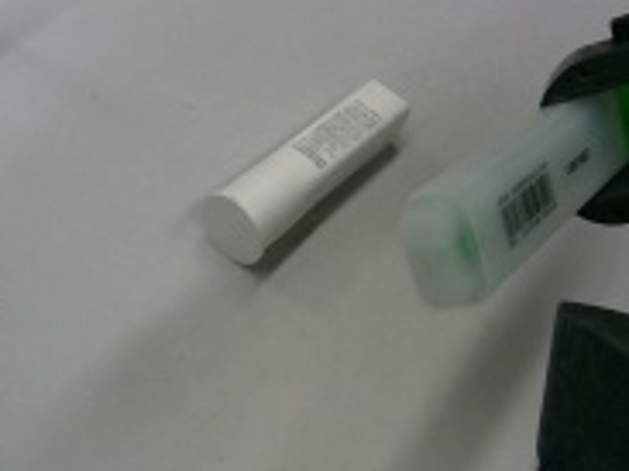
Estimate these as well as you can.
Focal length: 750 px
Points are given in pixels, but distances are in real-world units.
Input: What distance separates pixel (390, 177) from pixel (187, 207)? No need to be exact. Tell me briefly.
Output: Roughly 0.08 meters in a straight line.
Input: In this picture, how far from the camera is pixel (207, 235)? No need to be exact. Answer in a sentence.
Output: I'd say 0.25 meters.
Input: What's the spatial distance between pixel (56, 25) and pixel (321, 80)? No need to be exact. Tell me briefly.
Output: About 0.11 meters apart.
